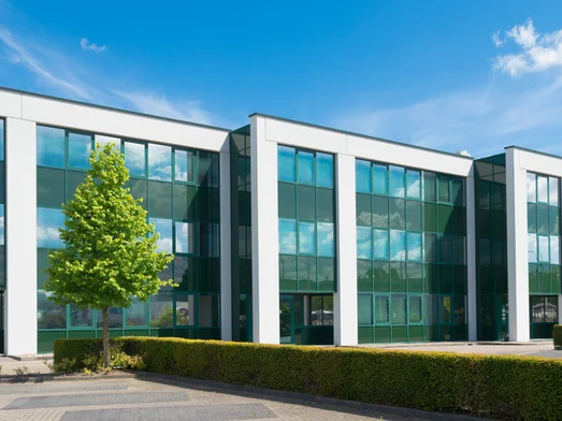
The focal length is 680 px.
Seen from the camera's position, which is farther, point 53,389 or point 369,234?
point 369,234

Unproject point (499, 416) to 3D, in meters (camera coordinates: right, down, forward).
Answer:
(3.77, 3.56, 11.73)

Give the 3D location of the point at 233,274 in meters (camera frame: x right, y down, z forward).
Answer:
(-2.01, 2.72, 28.76)

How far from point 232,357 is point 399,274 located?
17212mm

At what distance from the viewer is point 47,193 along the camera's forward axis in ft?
80.8

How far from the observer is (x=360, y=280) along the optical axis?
30937 millimetres

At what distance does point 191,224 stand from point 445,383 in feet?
57.3

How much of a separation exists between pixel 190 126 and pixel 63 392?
573 inches

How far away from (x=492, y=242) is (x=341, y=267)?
10.3 m

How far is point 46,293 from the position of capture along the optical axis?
79.3 feet

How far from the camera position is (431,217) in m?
34.3

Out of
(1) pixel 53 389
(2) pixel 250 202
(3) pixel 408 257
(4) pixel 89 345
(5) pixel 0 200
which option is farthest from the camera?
(3) pixel 408 257

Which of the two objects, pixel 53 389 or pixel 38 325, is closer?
pixel 53 389

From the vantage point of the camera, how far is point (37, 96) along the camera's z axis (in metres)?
24.5

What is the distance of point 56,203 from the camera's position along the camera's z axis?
24811 millimetres

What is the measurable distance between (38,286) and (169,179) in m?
6.78

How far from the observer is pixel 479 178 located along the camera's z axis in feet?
119

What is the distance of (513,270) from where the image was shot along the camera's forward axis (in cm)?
3436

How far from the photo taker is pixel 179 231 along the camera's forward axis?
27968 mm

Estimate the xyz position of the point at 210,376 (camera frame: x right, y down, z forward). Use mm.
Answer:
(-1841, 4309, 17571)

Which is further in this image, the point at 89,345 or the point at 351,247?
the point at 351,247

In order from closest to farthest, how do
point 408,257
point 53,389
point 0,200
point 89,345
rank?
point 53,389, point 89,345, point 0,200, point 408,257

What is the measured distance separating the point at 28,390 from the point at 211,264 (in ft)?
41.9
